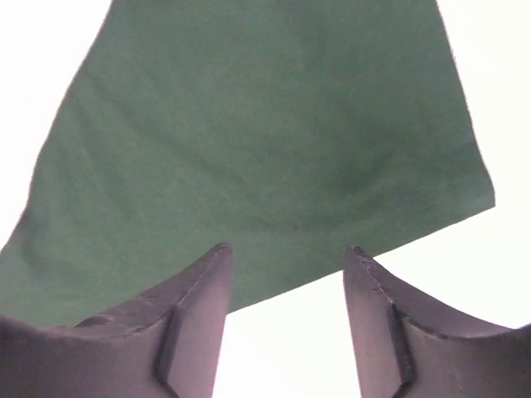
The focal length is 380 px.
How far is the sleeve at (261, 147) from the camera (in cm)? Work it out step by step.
Real size ≈ 26.2 cm
Opposite edges: (36, 166), (472, 130)
Size in the image = √((472 - 36)² + (166 - 130)²) = 437 px
Distance = focal length · real size / size in the image = 380 · 26.2 / 437 = 22.8 cm
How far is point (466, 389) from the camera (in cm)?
5.3
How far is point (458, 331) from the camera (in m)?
0.07
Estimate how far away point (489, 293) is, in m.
0.28
